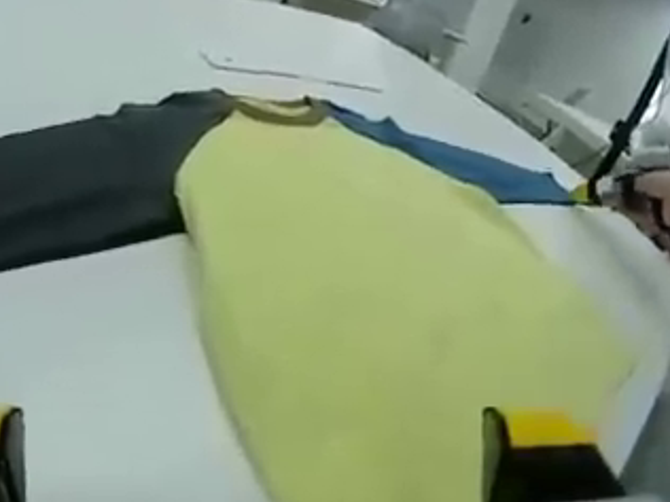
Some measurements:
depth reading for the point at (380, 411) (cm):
21
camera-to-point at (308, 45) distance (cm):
75
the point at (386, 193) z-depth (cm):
38
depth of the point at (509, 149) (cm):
71
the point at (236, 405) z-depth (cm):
18
